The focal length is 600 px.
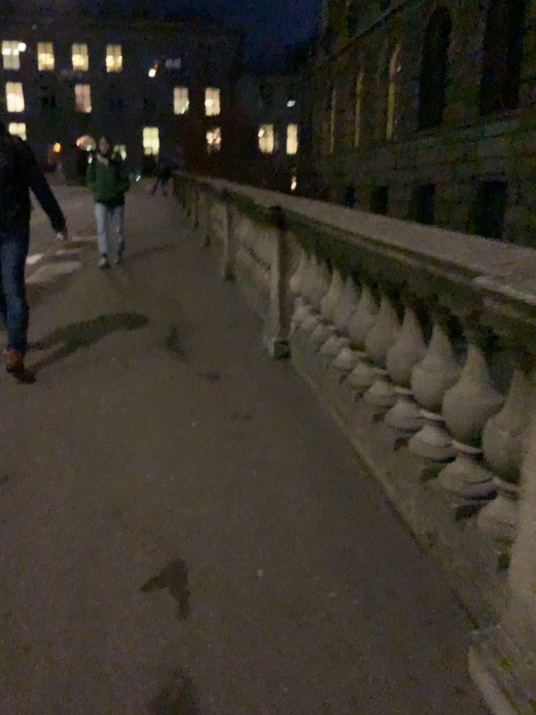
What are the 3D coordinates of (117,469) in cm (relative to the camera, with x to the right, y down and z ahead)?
(-69, 56, 278)

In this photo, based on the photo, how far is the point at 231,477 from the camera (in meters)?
2.67

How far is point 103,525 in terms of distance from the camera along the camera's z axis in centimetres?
234

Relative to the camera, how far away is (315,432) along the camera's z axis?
3053mm

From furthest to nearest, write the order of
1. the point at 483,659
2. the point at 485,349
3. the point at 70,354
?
the point at 70,354 > the point at 485,349 > the point at 483,659

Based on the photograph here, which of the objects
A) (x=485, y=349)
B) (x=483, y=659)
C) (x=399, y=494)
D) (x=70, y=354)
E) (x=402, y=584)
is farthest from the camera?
(x=70, y=354)

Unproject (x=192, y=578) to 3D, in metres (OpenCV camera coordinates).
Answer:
(-0.25, 0.77, 2.02)

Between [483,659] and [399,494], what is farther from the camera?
[399,494]

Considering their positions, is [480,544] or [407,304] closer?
[480,544]

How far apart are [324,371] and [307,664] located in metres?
1.92

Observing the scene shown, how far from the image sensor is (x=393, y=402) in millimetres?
2555

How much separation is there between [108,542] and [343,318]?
5.23ft

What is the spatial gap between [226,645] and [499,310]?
1.21m

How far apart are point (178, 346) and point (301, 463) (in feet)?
6.99

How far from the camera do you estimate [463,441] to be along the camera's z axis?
1896mm

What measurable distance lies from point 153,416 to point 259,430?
64 centimetres

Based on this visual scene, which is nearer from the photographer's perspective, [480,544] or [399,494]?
[480,544]

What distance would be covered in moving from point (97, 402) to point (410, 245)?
2274 mm

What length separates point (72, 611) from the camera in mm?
1893

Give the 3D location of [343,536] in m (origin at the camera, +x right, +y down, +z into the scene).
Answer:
(0.28, 0.69, 2.20)

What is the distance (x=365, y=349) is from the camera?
2.83m

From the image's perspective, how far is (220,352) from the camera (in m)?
4.42

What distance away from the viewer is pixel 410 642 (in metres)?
1.69
